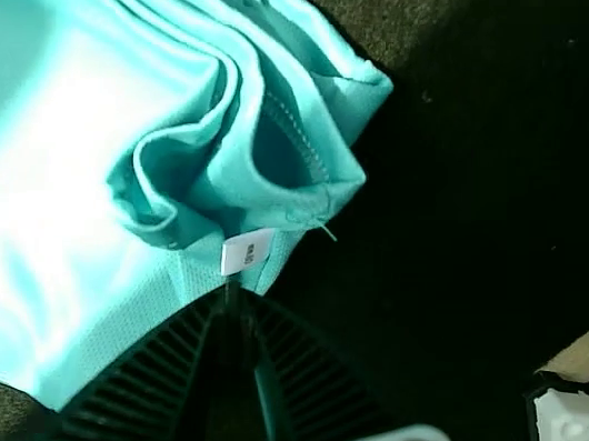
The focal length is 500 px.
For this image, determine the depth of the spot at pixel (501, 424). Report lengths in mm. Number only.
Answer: 229
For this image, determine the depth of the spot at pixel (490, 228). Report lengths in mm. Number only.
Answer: 189
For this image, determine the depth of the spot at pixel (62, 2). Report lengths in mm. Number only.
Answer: 149
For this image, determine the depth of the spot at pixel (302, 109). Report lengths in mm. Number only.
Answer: 149
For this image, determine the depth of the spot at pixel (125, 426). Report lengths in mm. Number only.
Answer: 83
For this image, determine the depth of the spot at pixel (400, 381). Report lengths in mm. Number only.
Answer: 215
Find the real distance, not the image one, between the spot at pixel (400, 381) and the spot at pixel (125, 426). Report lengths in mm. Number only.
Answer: 155
